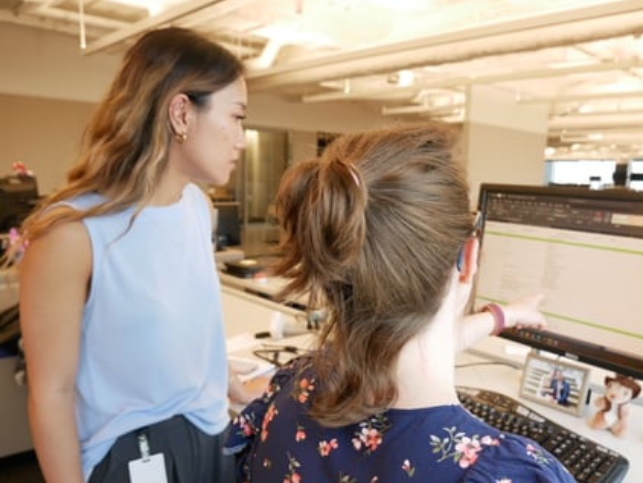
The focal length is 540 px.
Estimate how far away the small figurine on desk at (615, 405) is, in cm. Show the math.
Edges: (625, 375), (602, 429)
Real size: about 12.8 cm
Size in pixels = sqrt((625 - 602)^2 + (429 - 375)^2) = 59 px
Depth = focal length * real size / size in pixels = 540 * 12.8 / 59 = 117.2 cm
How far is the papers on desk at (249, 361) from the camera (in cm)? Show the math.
Edges: (242, 333), (255, 378)
Real size: about 14.3 cm
Size in pixels = sqrt((255 - 242)^2 + (378 - 333)^2) = 47 px
Depth = focal length * real size / size in pixels = 540 * 14.3 / 47 = 164.3 cm
